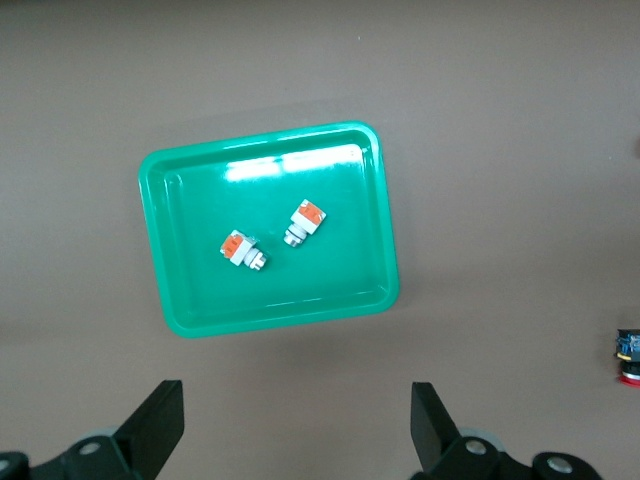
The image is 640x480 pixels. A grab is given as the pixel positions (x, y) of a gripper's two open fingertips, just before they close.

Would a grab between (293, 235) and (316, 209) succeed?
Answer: No

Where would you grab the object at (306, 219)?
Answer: [[286, 212], [319, 236]]

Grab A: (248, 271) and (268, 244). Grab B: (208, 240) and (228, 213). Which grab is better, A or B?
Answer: A

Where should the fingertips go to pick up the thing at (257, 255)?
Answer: [[237, 269], [257, 232]]

